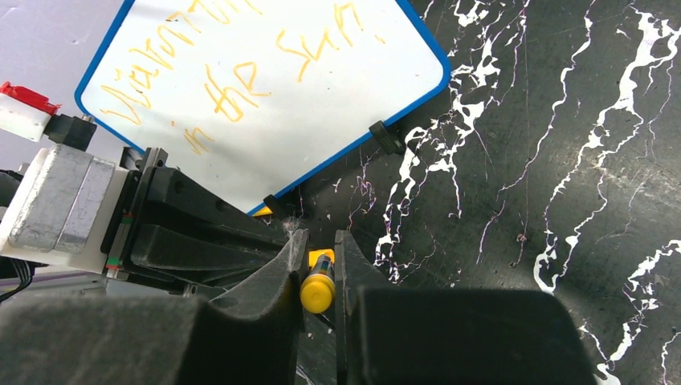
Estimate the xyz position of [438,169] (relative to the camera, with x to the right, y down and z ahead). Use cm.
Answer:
(8.4, -2.3, 30.2)

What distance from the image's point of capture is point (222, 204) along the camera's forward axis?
0.750 ft

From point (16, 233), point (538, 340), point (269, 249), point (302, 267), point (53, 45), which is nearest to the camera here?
point (538, 340)

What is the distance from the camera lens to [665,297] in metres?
0.206

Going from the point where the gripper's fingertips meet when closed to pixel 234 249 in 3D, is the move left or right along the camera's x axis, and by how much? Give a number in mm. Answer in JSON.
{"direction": "left", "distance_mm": 62}

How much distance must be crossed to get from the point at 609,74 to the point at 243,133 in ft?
0.972

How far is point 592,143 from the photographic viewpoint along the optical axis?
234 millimetres

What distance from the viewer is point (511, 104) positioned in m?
0.268

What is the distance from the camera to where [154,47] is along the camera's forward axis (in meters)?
0.286

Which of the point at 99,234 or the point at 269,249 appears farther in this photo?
the point at 269,249

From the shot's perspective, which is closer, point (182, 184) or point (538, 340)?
point (538, 340)

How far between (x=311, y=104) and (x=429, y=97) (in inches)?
3.96

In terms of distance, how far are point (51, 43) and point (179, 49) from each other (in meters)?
0.472

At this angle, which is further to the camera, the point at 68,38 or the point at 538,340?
the point at 68,38

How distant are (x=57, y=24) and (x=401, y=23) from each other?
623 mm

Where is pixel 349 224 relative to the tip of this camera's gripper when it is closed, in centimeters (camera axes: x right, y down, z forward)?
(1.7, 1.2, 20.6)

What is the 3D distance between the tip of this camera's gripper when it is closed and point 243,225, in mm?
103

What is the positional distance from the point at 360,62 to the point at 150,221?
0.188 m

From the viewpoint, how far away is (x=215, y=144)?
1.160ft

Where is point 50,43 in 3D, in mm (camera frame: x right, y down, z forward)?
(-482, -253, 571)

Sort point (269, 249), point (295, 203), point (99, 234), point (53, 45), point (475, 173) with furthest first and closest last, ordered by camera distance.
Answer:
1. point (53, 45)
2. point (295, 203)
3. point (475, 173)
4. point (269, 249)
5. point (99, 234)

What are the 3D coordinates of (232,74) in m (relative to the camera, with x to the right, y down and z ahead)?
(-0.092, -0.103, 0.295)

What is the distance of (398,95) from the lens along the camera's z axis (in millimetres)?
289

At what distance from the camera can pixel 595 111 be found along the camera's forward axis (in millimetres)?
235

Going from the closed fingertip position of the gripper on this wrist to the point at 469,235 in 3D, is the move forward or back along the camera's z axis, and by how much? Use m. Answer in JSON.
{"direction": "forward", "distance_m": 0.131}

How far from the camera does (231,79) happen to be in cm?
29.8

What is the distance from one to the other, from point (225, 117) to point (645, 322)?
351 millimetres
